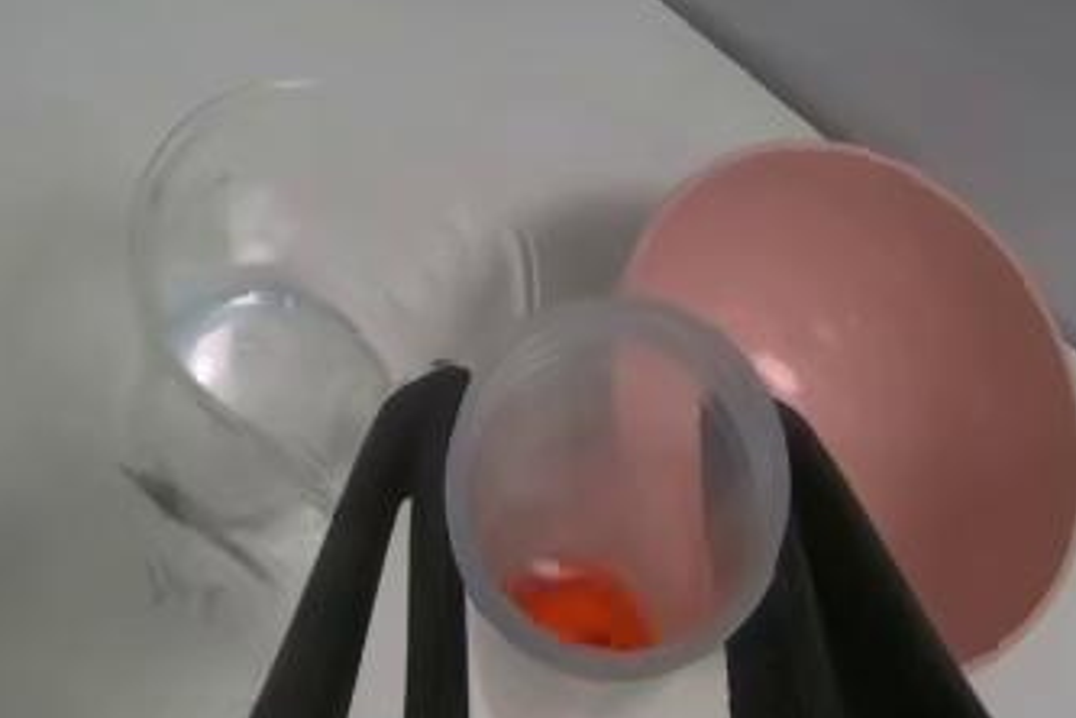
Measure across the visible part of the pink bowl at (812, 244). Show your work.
Real size ~ 14.4 cm
Edge pixels: (720, 161), (1071, 554)
Apparent size = sqrt((1071 - 720)**2 + (554 - 161)**2) = 527 px
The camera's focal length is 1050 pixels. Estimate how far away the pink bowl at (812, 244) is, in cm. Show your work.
Distance = focal length * real size / apparent size = 1050 * 14.4 / 527 = 28.7 cm
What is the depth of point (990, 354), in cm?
31.4
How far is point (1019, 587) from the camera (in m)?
0.28
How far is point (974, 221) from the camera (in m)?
0.30
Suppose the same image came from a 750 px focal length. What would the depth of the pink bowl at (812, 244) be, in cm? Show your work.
Distance = focal length * real size / apparent size = 750 * 14.4 / 527 = 20.5 cm
